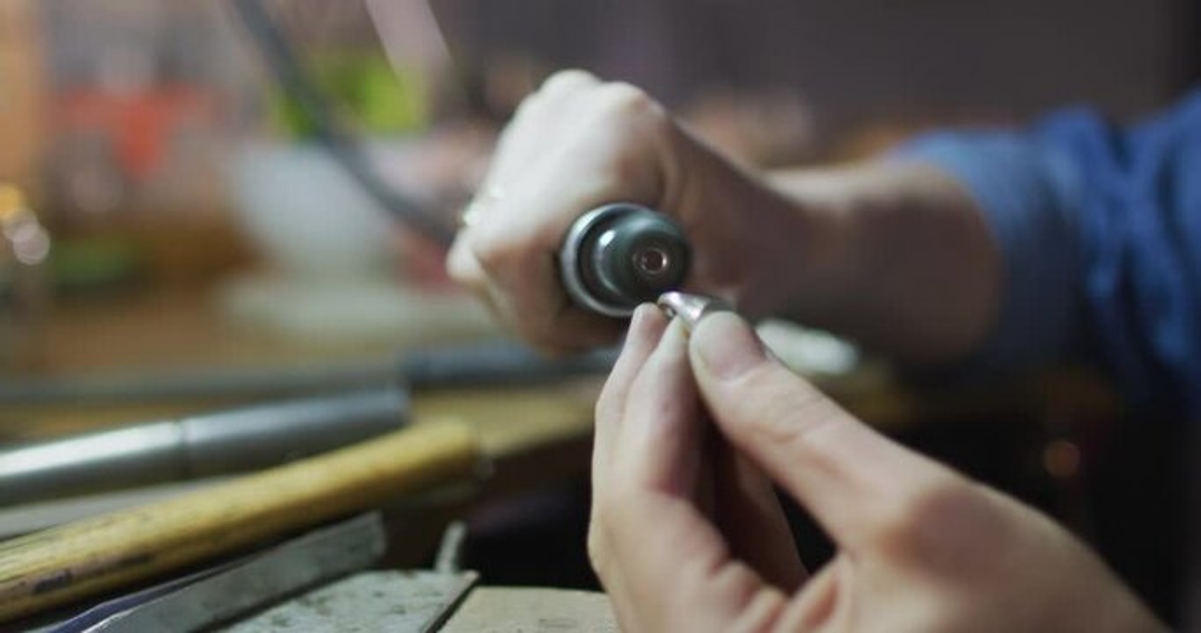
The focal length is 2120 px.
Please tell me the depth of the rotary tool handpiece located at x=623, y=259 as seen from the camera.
The rotary tool handpiece located at x=623, y=259 sits about 489 mm away.
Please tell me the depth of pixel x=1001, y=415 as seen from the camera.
Pixel x=1001, y=415 sits about 731 mm away.
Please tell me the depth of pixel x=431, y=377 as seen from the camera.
Pixel x=431, y=377 sits about 700 mm away.
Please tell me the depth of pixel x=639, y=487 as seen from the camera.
Pixel x=639, y=487 sits about 408 mm away.
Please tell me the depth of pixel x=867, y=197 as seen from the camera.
Pixel x=867, y=197 sits about 664 mm away.
